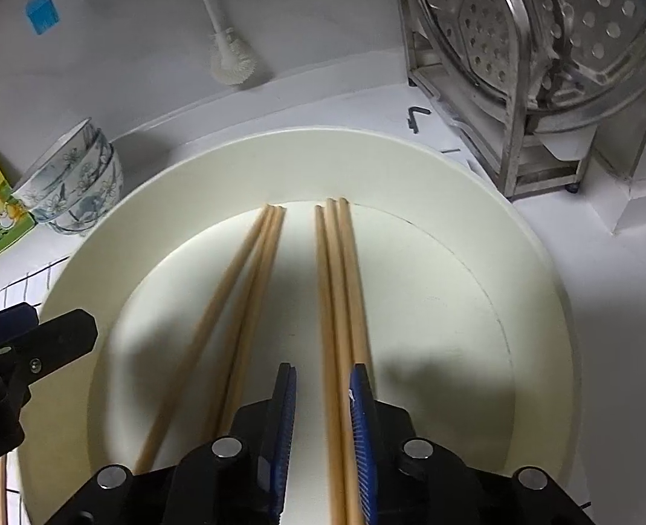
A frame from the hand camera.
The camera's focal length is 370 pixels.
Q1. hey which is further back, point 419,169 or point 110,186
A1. point 110,186

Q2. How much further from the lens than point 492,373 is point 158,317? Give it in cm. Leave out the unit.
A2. 6.6

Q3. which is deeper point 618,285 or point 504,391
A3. point 618,285

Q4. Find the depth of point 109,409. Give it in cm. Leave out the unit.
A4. 19.7

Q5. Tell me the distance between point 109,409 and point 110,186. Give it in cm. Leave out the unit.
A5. 23.0

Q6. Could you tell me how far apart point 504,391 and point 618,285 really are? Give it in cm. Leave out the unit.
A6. 12.9

